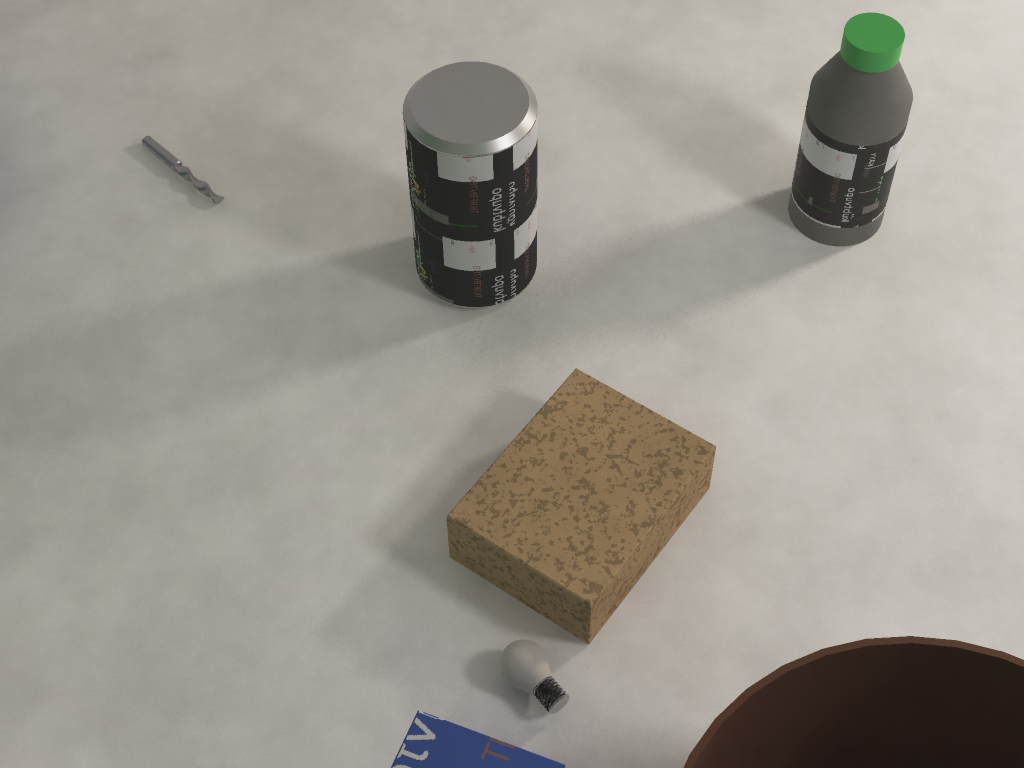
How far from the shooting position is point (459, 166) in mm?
775

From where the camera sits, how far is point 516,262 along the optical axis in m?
0.843

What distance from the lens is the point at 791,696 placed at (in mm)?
628

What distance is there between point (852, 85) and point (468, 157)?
0.658 feet

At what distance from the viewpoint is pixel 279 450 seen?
0.811 metres

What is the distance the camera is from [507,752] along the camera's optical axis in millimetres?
630

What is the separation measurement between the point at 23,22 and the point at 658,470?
0.524 m

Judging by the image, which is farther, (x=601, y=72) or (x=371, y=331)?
(x=601, y=72)

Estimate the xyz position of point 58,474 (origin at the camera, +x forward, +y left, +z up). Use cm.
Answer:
(80.4, 22.6, -4.5)

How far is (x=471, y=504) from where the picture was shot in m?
0.746

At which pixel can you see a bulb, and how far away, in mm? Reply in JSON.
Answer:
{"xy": [532, 674], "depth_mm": 715}

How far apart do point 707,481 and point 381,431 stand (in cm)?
16.6

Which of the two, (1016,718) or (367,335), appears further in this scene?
(367,335)

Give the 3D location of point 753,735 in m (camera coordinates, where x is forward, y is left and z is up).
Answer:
(0.637, -0.095, -0.139)

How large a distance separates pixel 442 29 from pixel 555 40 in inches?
2.78

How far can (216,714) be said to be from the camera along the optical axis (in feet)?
2.379

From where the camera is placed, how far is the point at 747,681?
0.732 meters
